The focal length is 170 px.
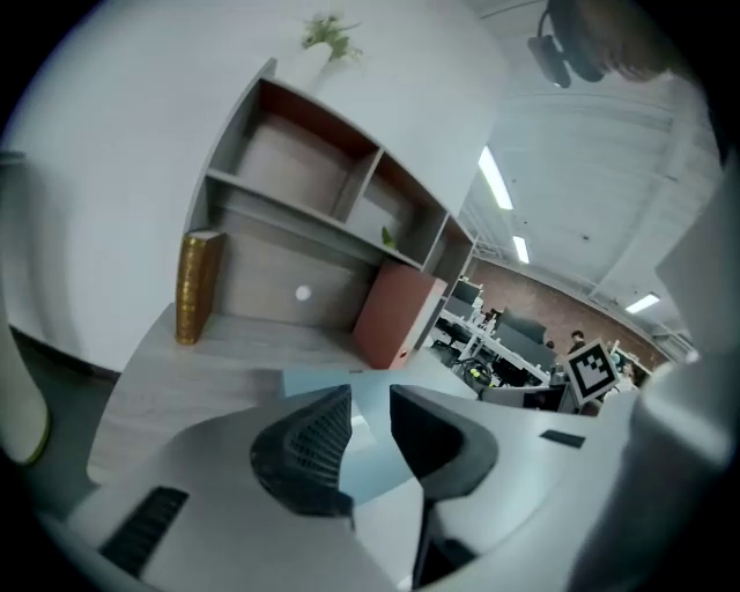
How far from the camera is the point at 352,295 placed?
0.63 meters

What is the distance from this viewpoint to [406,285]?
505 mm

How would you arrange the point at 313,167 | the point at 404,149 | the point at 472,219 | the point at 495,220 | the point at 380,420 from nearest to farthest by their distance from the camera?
the point at 380,420, the point at 313,167, the point at 404,149, the point at 495,220, the point at 472,219

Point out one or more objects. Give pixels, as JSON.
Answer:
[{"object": "gold book", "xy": [197, 287]}]

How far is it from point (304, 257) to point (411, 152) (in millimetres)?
517

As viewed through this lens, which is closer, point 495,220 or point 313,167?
point 313,167

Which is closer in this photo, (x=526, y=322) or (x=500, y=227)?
(x=526, y=322)

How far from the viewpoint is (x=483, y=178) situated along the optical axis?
2049 millimetres

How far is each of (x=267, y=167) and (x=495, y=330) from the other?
2.71m

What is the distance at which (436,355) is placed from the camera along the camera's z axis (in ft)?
9.04

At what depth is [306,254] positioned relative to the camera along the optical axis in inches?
19.17

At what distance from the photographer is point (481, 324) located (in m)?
2.27

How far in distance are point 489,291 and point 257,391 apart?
5911 mm

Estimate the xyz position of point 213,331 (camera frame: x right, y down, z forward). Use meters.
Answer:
(-0.377, 0.075, 0.338)

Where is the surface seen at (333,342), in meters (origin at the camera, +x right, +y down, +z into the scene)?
(-0.116, 0.142, 0.566)

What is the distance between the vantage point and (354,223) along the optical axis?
1.698 ft

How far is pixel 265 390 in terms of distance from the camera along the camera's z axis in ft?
0.94

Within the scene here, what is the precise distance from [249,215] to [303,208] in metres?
0.17
